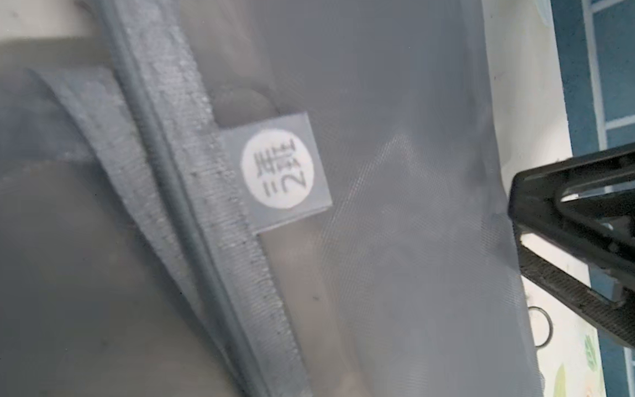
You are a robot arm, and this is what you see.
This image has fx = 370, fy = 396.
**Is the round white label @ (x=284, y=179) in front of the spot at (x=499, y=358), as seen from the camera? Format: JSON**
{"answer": true}

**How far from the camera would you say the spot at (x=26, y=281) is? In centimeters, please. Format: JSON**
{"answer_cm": 7.2}

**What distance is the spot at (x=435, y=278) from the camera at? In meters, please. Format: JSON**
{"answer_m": 0.142}

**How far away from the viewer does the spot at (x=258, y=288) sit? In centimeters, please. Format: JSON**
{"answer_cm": 9.5}

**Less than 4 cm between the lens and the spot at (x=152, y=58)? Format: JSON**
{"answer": false}

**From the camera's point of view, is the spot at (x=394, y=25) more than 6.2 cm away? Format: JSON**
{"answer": true}

